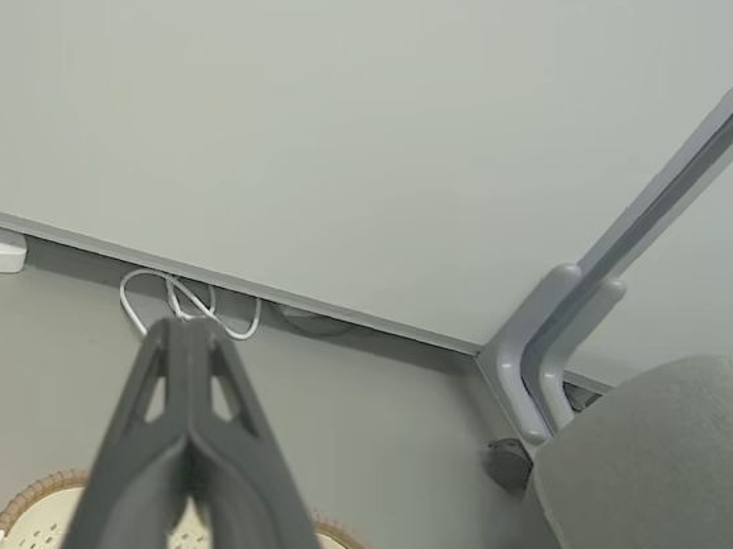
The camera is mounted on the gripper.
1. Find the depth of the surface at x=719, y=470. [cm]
58.3 cm.
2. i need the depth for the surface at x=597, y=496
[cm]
66.1 cm.
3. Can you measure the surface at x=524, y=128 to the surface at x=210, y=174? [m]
0.350 m.
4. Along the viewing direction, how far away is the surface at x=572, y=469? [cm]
70.2 cm.
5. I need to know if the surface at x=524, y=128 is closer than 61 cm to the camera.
No.
